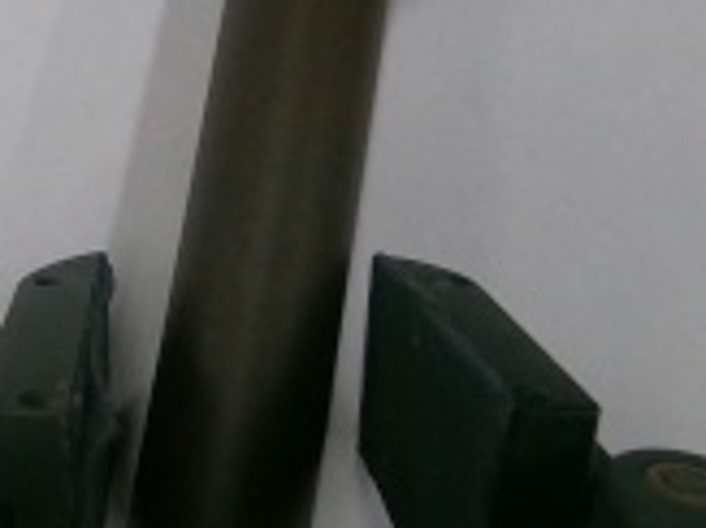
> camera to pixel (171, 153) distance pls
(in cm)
11.8 cm
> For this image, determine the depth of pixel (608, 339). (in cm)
12.7 cm
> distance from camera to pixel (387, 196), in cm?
12.4 cm
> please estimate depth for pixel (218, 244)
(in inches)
3.6 in
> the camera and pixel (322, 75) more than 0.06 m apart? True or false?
true
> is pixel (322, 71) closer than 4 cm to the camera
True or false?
false
